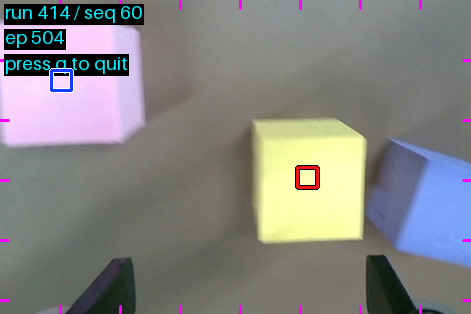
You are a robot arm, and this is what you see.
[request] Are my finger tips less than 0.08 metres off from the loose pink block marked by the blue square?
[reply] nope
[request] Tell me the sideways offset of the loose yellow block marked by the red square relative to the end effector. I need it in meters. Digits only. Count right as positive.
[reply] 0.029
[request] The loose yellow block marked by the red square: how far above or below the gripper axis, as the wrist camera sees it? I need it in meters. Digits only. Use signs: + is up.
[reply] 0.021
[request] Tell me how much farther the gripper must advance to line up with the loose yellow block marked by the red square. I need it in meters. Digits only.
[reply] 0.060
